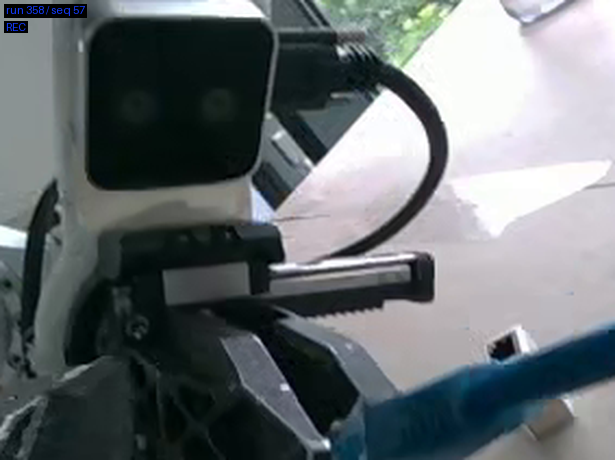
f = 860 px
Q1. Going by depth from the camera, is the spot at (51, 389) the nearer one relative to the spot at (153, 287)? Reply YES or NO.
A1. YES

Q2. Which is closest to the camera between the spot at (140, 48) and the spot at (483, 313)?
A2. spot at (140, 48)

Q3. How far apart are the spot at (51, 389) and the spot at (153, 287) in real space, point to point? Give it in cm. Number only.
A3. 11.1

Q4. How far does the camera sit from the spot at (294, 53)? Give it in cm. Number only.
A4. 21.0

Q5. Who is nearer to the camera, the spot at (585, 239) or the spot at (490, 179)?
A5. spot at (585, 239)

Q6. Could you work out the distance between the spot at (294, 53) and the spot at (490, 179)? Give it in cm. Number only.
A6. 32.2

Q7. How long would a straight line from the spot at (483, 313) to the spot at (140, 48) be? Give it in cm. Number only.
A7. 25.4

